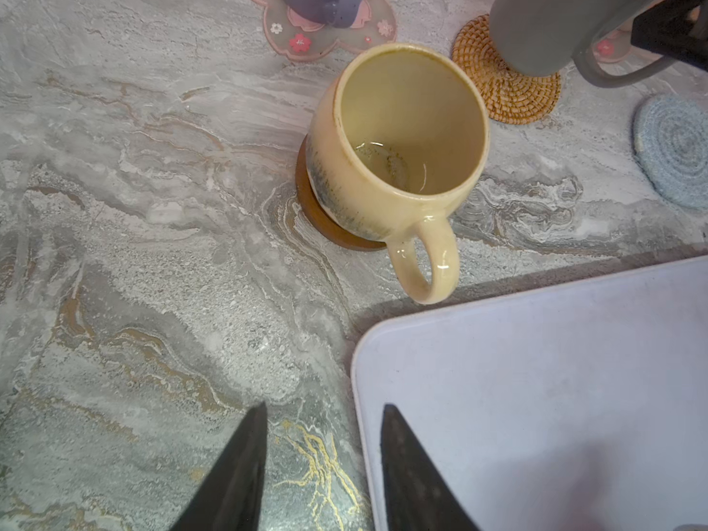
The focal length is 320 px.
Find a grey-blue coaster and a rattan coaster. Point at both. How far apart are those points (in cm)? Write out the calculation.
Grey-blue coaster: at (681, 151), depth ≈ 30.9 cm
Rattan coaster: at (521, 97), depth ≈ 29.5 cm
Gap across the image ≈ 16.8 cm
Depth gap = 30.9 - 29.5 = 1.4 cm
Distance = √(gap across the image² + depth gap²) = √(16.8² + 1.4²) = 16.9 cm
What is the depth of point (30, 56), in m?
0.242
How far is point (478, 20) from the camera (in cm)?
30.6
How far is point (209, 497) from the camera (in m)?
0.062
